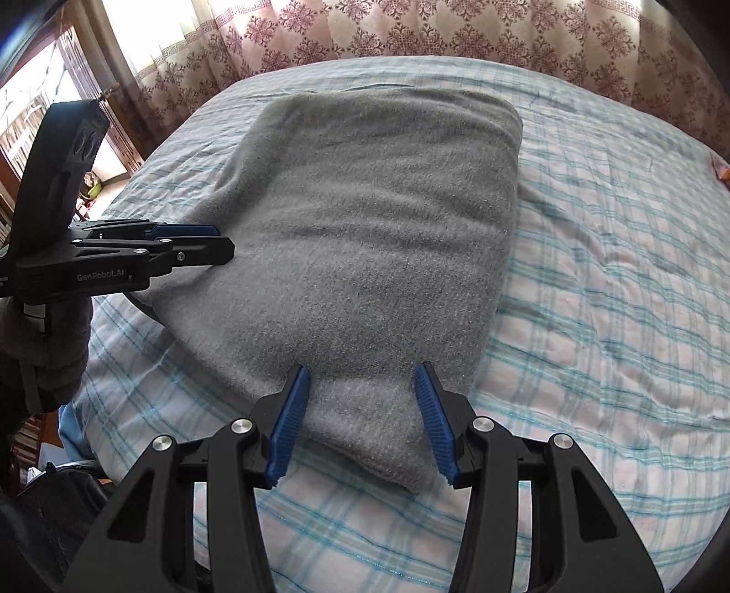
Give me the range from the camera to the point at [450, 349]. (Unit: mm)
120mm

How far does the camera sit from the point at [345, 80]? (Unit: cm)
40.5cm

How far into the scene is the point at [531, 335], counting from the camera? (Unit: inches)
5.3in

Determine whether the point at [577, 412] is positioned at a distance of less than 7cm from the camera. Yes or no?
No

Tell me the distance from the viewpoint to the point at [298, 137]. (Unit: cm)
19.6cm

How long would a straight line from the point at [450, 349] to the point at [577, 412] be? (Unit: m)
0.082m

